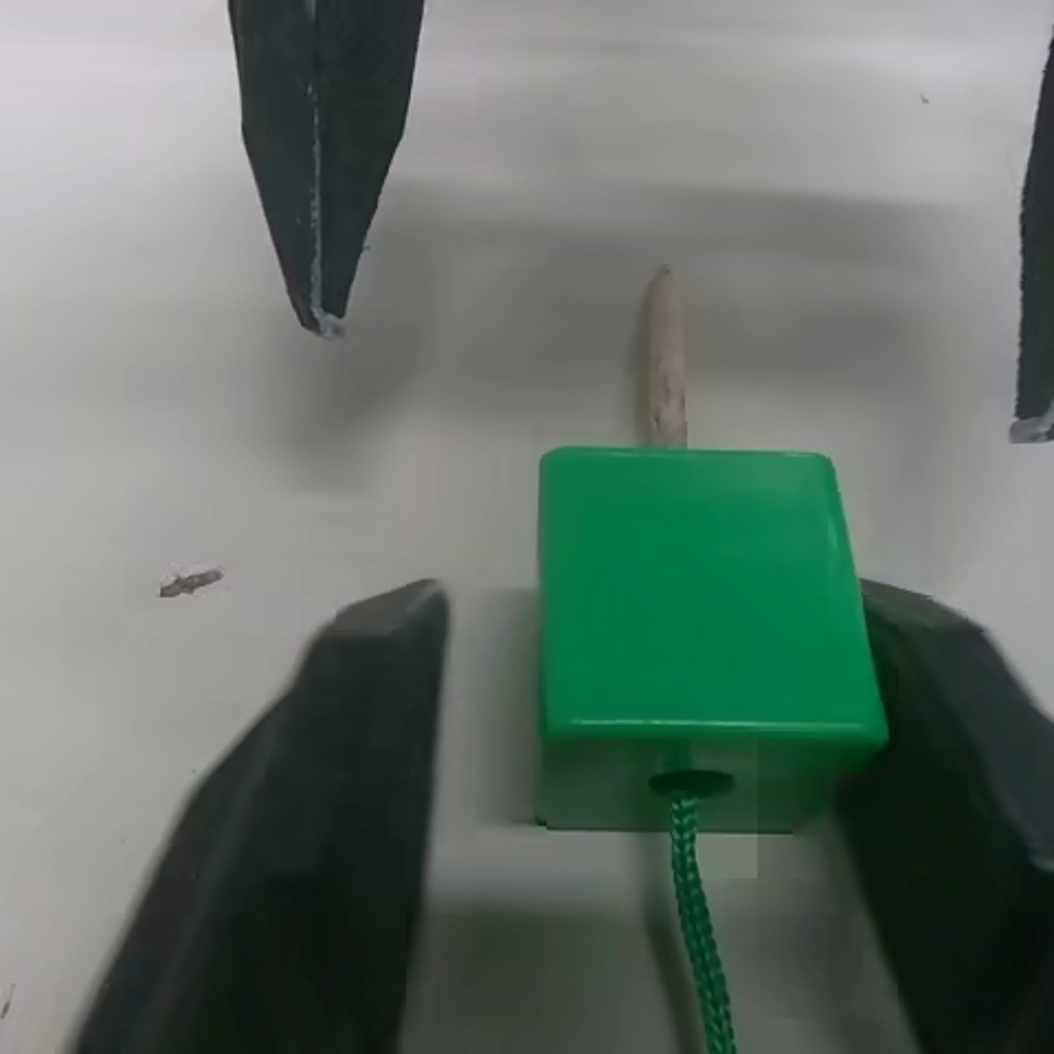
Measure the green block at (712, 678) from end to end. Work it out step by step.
True size ≈ 3.8 cm
Edge pixels: (712, 828), (714, 453)
Size in pixels = √((714 − 712)² + (828 − 453)²) = 375 px
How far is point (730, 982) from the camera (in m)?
0.08
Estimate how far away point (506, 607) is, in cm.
10.5
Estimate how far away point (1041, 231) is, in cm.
8.9
